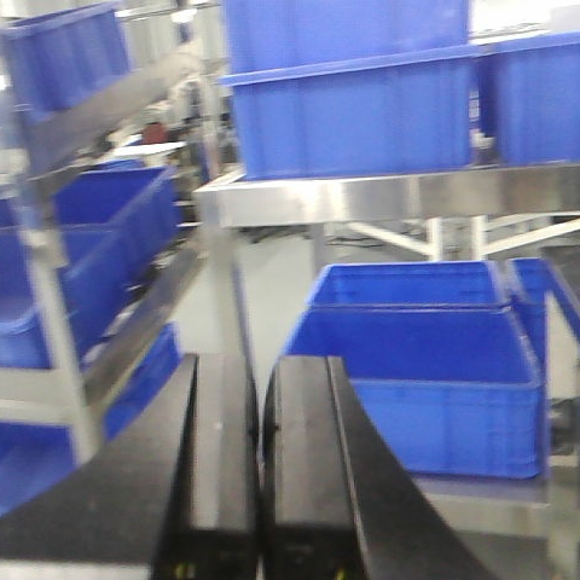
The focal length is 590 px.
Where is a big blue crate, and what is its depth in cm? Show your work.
Pixel: (300, 127)
Edge pixels: (238, 133), (467, 106)
Apparent span = √((467 - 238)² + (133 - 106)²) = 231 px
True span ≈ 31.3 cm
Distance = focal length × true span / apparent span = 590 × 31.3 / 231 = 79.9 cm
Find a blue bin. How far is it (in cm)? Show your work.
Pixel: (271, 33)
Edge pixels: (227, 36), (468, 36)
Apparent span = 468 - 227 = 241 px
True span ≈ 31.2 cm
Distance = focal length × true span / apparent span = 590 × 31.2 / 241 = 76.4 cm
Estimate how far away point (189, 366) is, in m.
0.11
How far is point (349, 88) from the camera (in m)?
0.82
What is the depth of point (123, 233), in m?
1.30
